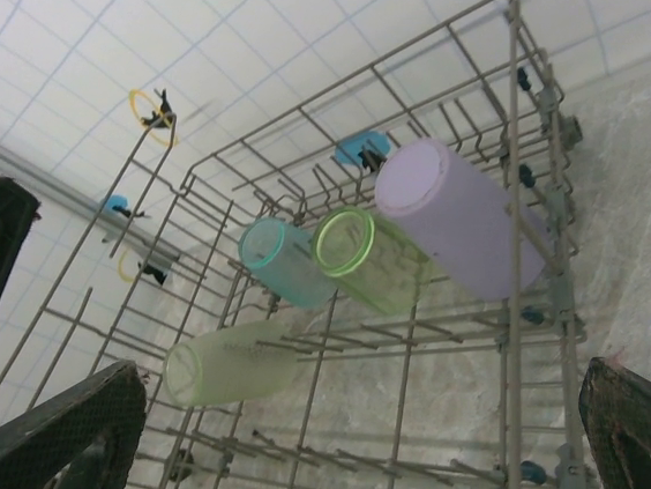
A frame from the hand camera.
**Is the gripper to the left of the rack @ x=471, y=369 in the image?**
yes

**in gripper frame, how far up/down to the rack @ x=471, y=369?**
down 21.1 centimetres

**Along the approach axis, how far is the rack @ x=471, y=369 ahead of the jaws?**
22.2 centimetres

